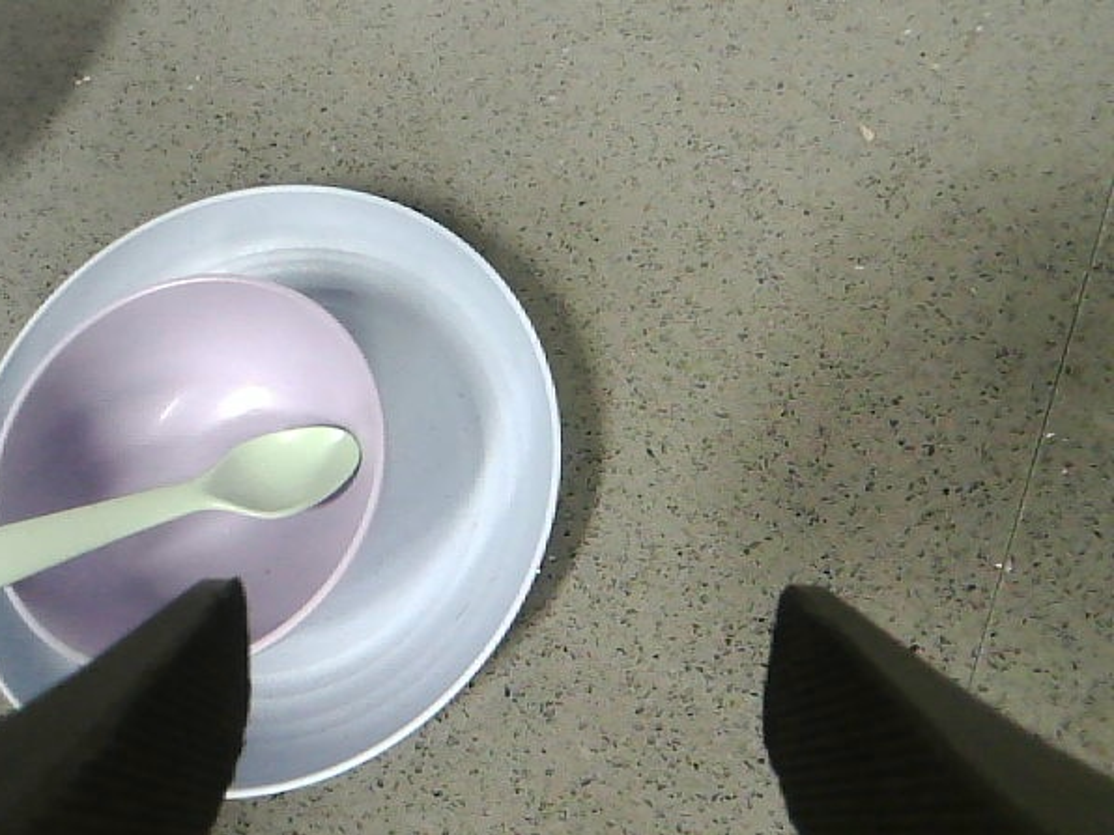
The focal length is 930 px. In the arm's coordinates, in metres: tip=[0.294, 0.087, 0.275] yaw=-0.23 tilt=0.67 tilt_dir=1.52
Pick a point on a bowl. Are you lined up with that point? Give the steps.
Bowl: at (199, 365)
Going straight down, the gripper lands at: (590, 674)
Gap right in the picture ≈ -0.146 m
Gap up in the picture ≈ 0.111 m
Picture right, in the arm's axes = (cos(yaw), sin(yaw)) = (cos(-0.23), sin(-0.23)) = (0.974, -0.228)
Picture up, in the arm's axes = (-sin(yaw), cos(yaw)) = (0.228, 0.974)
Move = gap right × picture right + gap up × picture up = -0.146 × (0.974, -0.228) + 0.111 × (0.228, 0.974) = (-0.117, 0.141) m
Target = tip + move = (0.294, 0.087) + (-0.117, 0.141) = (0.177, 0.228) m
Length of the move = √((-0.117)² + 0.141²) = 0.183 m
Lined up (within 0.02 m)? 0.183 ≥ 0.02, so no
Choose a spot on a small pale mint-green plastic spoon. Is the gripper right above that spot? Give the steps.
Small pale mint-green plastic spoon: at (277, 475)
Going straight down, the gripper lands at: (590, 674)
Gap right in the picture ≈ -0.111 m
Gap up in the picture ≈ 0.066 m
Picture right, in the arm's axes = (cos(yaw), sin(yaw)) = (cos(-0.23), sin(-0.23)) = (0.974, -0.228)
Picture up, in the arm's axes = (-sin(yaw), cos(yaw)) = (0.228, 0.974)
Move = gap right × picture right + gap up × picture up = -0.111 × (0.974, -0.228) + 0.066 × (0.228, 0.974) = (-0.093, 0.090) m
Target = tip + move = (0.294, 0.087) + (-0.093, 0.090) = (0.201, 0.177) m
Length of the move = √((-0.093)² + 0.090²) = 0.129 m
Lined up (within 0.02 m)? 0.129 ≥ 0.02, so no
